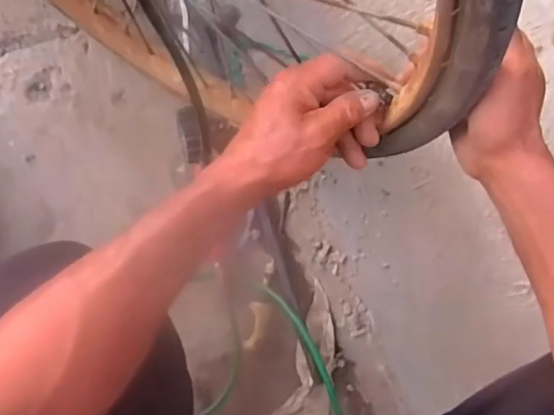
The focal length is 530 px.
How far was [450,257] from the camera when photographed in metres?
0.687

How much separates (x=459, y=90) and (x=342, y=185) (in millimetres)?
398

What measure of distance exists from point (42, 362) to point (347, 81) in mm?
279

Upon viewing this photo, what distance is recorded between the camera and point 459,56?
0.962ft

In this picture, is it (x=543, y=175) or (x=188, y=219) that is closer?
(x=543, y=175)

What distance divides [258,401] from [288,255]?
19.8cm

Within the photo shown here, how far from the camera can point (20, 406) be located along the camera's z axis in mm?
333

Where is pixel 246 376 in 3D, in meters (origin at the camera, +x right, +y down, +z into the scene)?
(-0.038, 0.228, 0.720)

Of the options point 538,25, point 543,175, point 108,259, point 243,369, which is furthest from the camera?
point 243,369

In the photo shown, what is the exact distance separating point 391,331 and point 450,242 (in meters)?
0.149

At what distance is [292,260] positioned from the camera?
0.725m

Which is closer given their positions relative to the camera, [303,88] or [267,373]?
[303,88]

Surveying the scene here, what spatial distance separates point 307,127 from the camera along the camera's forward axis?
1.212ft

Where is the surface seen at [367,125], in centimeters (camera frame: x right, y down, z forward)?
(7.3, -6.6, 41.6)

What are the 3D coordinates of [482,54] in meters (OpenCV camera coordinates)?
(0.115, -0.086, 0.284)

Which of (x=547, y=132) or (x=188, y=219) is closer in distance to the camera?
(x=188, y=219)

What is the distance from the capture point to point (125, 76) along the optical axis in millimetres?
764

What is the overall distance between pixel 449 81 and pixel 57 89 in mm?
611

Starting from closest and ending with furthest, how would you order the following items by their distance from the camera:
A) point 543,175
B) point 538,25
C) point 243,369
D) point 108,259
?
1. point 543,175
2. point 108,259
3. point 538,25
4. point 243,369

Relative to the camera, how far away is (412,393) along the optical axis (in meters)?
0.718

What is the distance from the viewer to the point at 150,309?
0.375 metres

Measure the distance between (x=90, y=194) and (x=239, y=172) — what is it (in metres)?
0.441

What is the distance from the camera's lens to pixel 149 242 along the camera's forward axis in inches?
14.57
